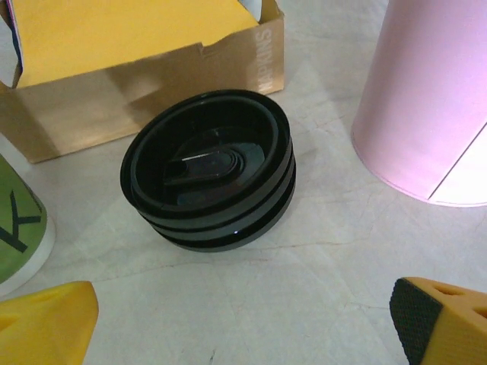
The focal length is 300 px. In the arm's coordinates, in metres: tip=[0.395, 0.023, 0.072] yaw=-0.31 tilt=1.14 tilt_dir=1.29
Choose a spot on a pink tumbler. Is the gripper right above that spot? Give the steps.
Pink tumbler: pixel (420, 131)
Going straight down, the gripper lands at: (253, 337)
Error right in the picture ≈ 0.087 m
Error up in the picture ≈ 0.080 m
Picture right, in the arm's axes = (cos(yaw), sin(yaw)) = (cos(-0.31), sin(-0.31)) = (0.952, -0.305)
Picture up, in the arm's axes = (-sin(yaw), cos(yaw)) = (0.305, 0.952)
Move = error right × picture right + error up × picture up = 0.087 × (0.952, -0.305) + 0.080 × (0.305, 0.952) = (0.107, 0.050) m
Target = tip + move = (0.395, 0.023) + (0.107, 0.050) = (0.502, 0.073) m
Distance to move = √(0.107² + 0.050²) = 0.118 m
Lined up (within 0.02 m)? 0.118 ≥ 0.02, so no
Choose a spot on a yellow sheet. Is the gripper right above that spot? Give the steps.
Yellow sheet: pixel (70, 37)
Going straight down, the gripper lands at: (253, 337)
Error right in the picture ≈ -0.145 m
Error up in the picture ≈ 0.224 m
Picture right, in the arm's axes = (cos(yaw), sin(yaw)) = (cos(-0.31), sin(-0.31)) = (0.952, -0.305)
Picture up, in the arm's axes = (-sin(yaw), cos(yaw)) = (0.305, 0.952)
Move = error right × picture right + error up × picture up = -0.145 × (0.952, -0.305) + 0.224 × (0.305, 0.952) = (-0.070, 0.257) m
Target = tip + move = (0.395, 0.023) + (-0.070, 0.257) = (0.325, 0.280) m
Distance to move = √((-0.070)² + 0.257²) = 0.266 m
Lined up (within 0.02 m)? 0.266 ≥ 0.02, so no
